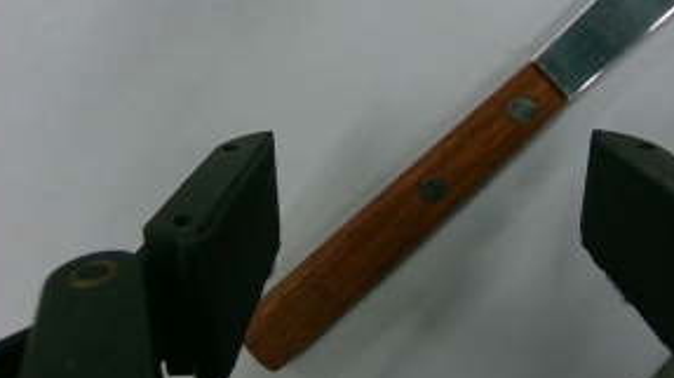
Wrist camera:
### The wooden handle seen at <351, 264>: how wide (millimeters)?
14 millimeters

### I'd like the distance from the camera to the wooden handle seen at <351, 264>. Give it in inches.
5.0 inches

